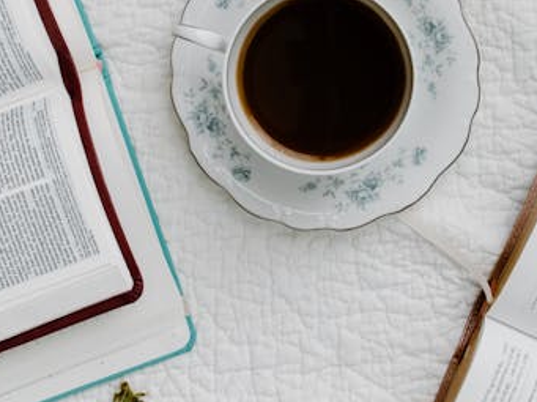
- What depth would a depth sensor at the camera report for the white teacup? In cm, please.
- about 77.7 cm
- please estimate depth for the floral saucer
In cm, please.
- about 79.1 cm
- what is distance of the cup of coffee to the camera
In cm, please.
- about 78.5 cm
- How far would I have to move to get from the cup of coffee at pixel x=315, y=78 to the white teacup at pixel x=244, y=48 in a straight line? In cm, please.
- about 3.8 cm
